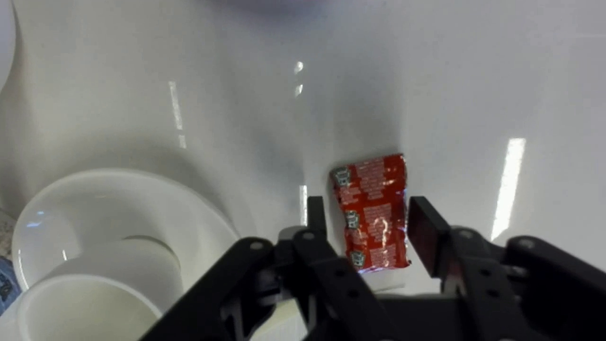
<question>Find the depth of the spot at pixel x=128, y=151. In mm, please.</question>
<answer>It's roughly 173 mm from the lens.</answer>
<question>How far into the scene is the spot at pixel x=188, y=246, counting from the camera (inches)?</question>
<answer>It's roughly 7.2 in from the lens.</answer>
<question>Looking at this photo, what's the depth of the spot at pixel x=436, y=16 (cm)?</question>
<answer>Its depth is about 14.9 cm.</answer>
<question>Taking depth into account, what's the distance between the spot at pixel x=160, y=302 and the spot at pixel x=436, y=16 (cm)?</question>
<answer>Best guess: 16.9 cm.</answer>
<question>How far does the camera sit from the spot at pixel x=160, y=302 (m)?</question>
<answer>The depth is 0.147 m.</answer>
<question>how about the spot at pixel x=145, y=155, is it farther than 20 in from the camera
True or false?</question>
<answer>False</answer>
